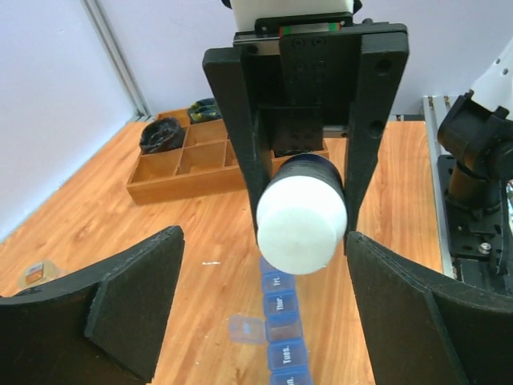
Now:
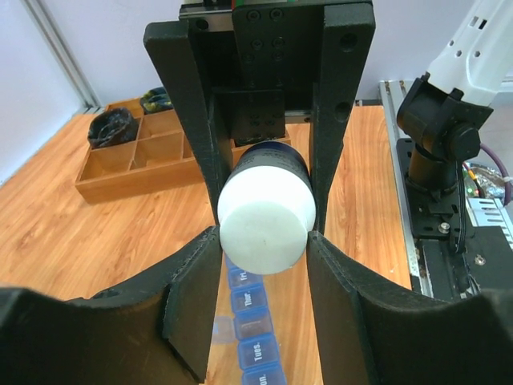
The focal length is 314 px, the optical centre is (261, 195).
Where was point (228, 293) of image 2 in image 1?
[260, 296]
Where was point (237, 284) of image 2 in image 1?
[270, 289]
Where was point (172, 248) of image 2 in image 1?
[211, 251]
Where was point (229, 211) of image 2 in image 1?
[267, 216]
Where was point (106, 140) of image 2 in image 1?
[155, 147]
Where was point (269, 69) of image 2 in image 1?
[311, 90]
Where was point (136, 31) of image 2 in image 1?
[187, 47]
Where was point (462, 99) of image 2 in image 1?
[507, 118]
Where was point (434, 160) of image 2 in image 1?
[476, 178]
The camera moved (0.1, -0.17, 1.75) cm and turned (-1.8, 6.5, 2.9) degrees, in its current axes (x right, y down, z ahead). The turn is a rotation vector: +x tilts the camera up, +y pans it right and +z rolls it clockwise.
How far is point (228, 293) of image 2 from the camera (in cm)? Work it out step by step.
Match in image 1: (260, 296)
Lens distortion: small
Without the rotation = (260, 296) rotated by (1.8, -6.5, -2.9) degrees = (229, 287)
Parallax in y = 287 - 293 = -6 px, too small to triangulate
Depth by eye: about 37.5 cm
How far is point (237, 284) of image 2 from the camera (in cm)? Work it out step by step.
Match in image 1: (270, 289)
Lens distortion: small
Without the rotation = (270, 289) rotated by (1.8, -6.5, -2.9) degrees = (239, 279)
Parallax in y = 279 - 284 = -5 px, too small to triangulate
Depth by eye: about 35.6 cm
